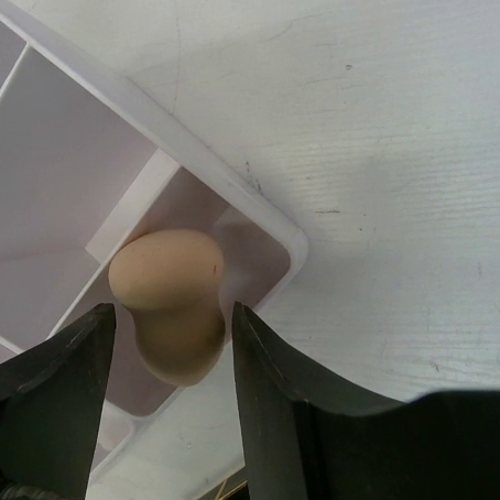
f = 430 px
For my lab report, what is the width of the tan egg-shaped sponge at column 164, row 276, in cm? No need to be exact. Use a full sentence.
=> The width across the tan egg-shaped sponge at column 164, row 276 works out to 3 cm.
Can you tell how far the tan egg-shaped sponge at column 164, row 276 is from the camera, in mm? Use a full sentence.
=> The z-distance from the camera to the tan egg-shaped sponge at column 164, row 276 is 135 mm.
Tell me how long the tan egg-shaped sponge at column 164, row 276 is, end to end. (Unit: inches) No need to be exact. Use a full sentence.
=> The longest measurement of the tan egg-shaped sponge at column 164, row 276 is around 2 in.
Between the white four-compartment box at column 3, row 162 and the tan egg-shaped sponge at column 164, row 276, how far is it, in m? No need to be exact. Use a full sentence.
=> The 3D distance between the tan egg-shaped sponge at column 164, row 276 and the white four-compartment box at column 3, row 162 comes to 0.07 m.
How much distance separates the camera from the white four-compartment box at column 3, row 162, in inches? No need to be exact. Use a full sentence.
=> The white four-compartment box at column 3, row 162 appears at a camera distance of 6 in.
